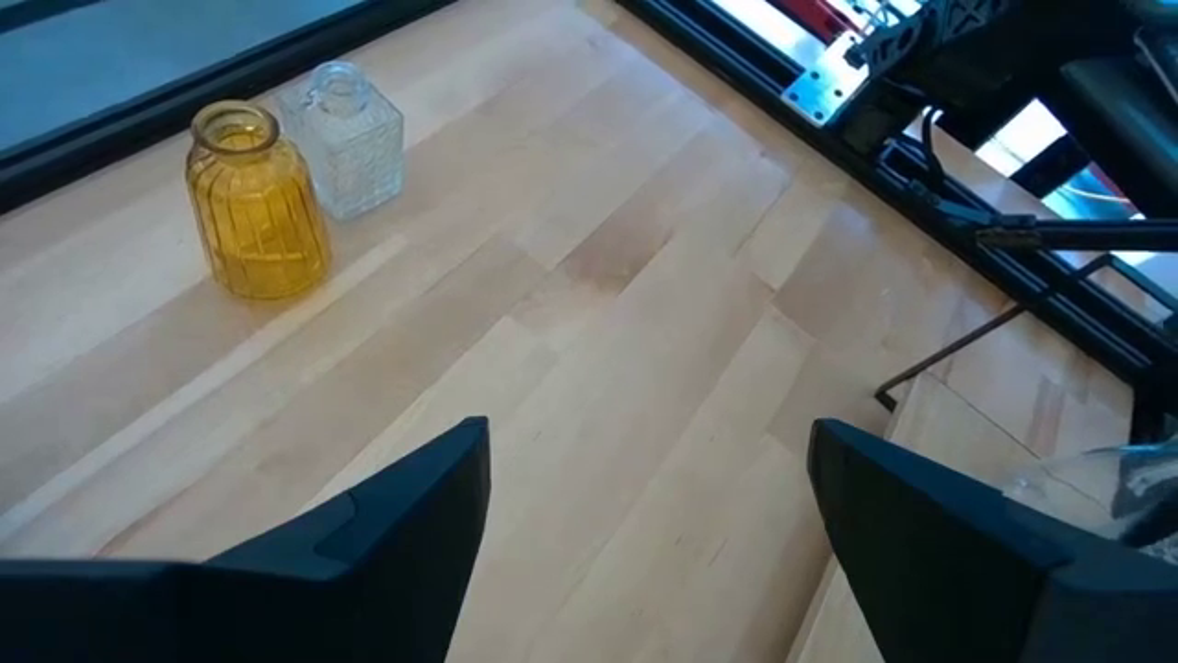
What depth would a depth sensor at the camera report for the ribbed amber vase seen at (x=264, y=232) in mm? Approx. 311 mm.
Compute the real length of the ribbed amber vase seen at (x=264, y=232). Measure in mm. Approx. 110 mm.
